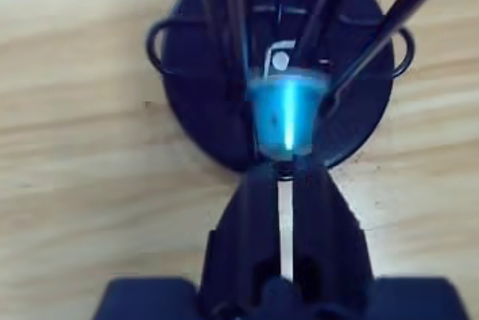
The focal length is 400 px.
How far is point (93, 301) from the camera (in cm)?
19.3
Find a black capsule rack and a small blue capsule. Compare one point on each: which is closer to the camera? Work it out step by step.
Black capsule rack: pixel (201, 92), depth ≈ 18.8 cm
Small blue capsule: pixel (286, 112), depth ≈ 15.7 cm
Comparison: 15.7 < 18.8
Closer to the camera: small blue capsule
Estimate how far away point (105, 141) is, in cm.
19.3
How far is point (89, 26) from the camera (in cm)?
19.1
